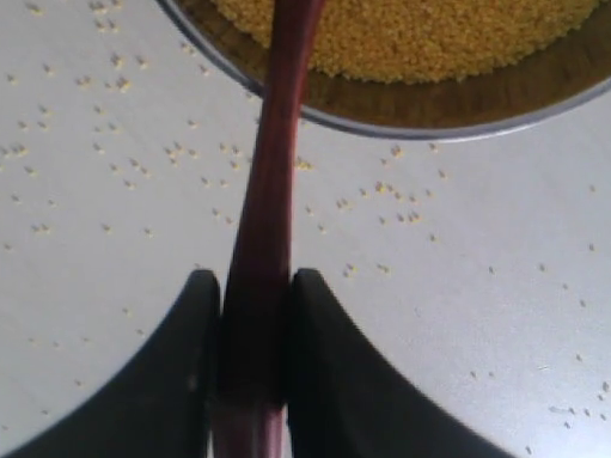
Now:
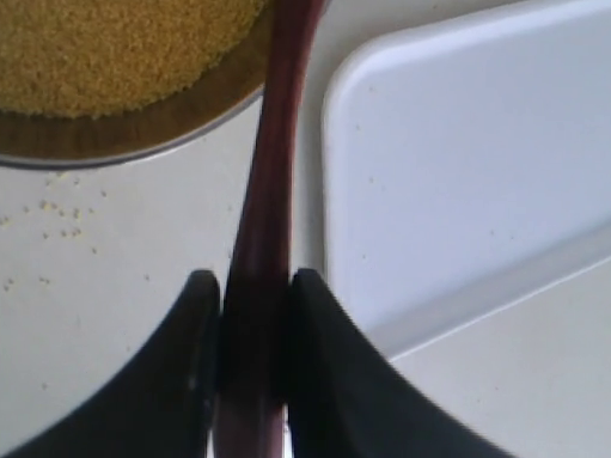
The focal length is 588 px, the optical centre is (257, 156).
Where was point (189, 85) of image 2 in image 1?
[579, 26]
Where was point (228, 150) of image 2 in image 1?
[595, 114]
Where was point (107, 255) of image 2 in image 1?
[447, 242]
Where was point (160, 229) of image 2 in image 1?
[508, 213]
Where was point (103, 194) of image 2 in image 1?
[443, 173]
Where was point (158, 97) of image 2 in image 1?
[536, 47]
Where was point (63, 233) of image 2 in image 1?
[401, 218]
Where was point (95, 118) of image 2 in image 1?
[460, 80]
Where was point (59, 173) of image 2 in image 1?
[396, 152]
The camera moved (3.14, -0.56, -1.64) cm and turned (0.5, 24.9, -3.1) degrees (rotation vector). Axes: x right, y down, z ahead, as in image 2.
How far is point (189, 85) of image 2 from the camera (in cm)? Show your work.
Match in image 1: (579, 26)
Lens distortion: small
Corrected for the turn = (579, 26) rotated by (-0.5, -24.9, 3.1) degrees = (301, 56)
Disparity in x = 301 - 189 = 112 px
Pixels from centre = 301 - 257 = 44 px
Depth = (focal length · move right - pixels from centre · move ahead) / disparity = (588 · 3.14 - 44 · (-1.64)) / 112 = (1846.32 - (-72.16)) / 112 = 1918.48 / 112 = 17.1 cm
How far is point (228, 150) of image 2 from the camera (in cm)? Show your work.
Match in image 1: (595, 114)
Lens distortion: small
Corrected for the turn = (595, 114) rotated by (-0.5, -24.9, 3.1) degrees = (310, 134)
Disparity in x = 310 - 228 = 82 px
Pixels from centre = 310 - 257 = 53 px
Depth = (focal length · move right - pixels from centre · move ahead) / disparity = (588 · 3.14 - 53 · (-1.64)) / 82 = (1846.32 - (-86.92)) / 82 = 1933.24 / 82 = 23.6 cm
